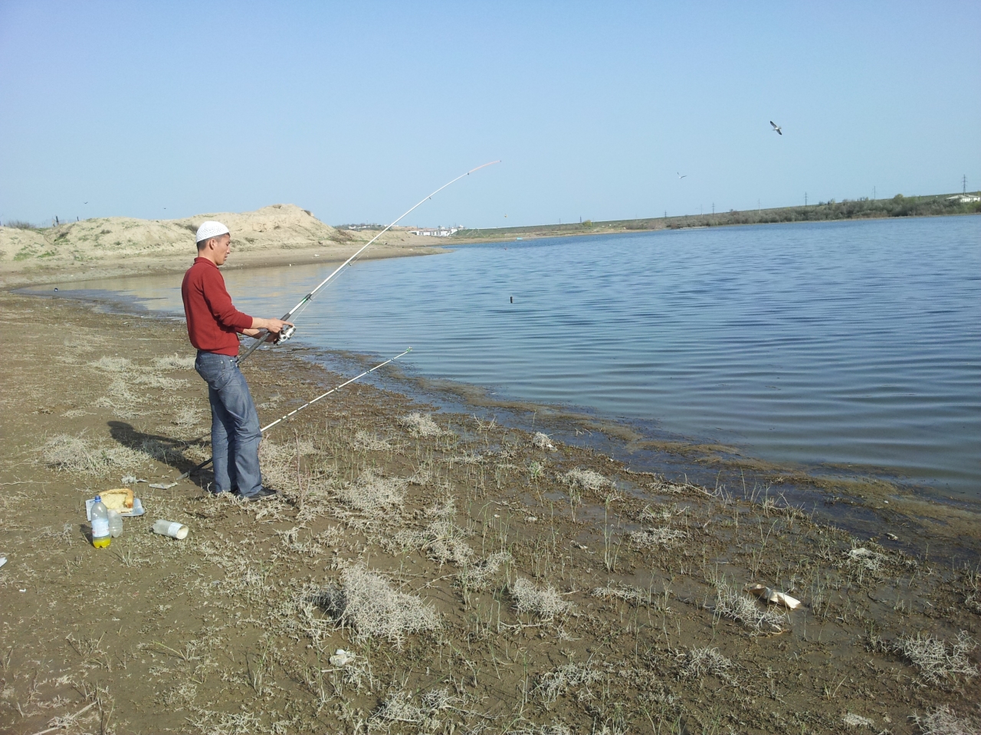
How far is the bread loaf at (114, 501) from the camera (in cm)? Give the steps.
Opposite edges: (99, 495), (133, 495)
True size: about 26.6 cm
Size in the image = 133 - 99 = 34 px
Focal length: about 700 px
Distance = focal length * true size / size in the image = 700 * 26.6 / 34 = 547.6 cm
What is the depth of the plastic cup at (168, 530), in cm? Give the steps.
Opposite edges: (153, 525), (187, 533)
True size: about 25.6 cm
Size in the image = sqrt((187 - 153)^2 + (533 - 525)^2) = 35 px
Distance = focal length * true size / size in the image = 700 * 25.6 / 35 = 512.0 cm
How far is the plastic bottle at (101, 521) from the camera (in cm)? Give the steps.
Opposite edges: (97, 494), (102, 547)
True size: about 36.6 cm
Size in the image = sqrt((102 - 97)^2 + (547 - 494)^2) = 53 px
Distance = focal length * true size / size in the image = 700 * 36.6 / 53 = 483.4 cm
